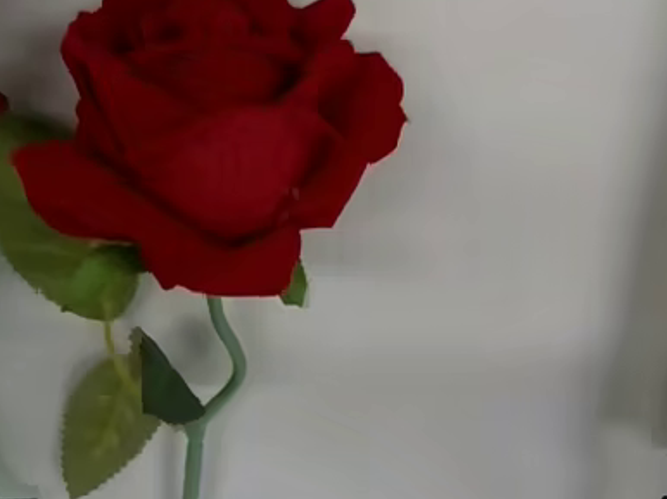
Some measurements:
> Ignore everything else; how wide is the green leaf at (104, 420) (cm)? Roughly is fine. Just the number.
3
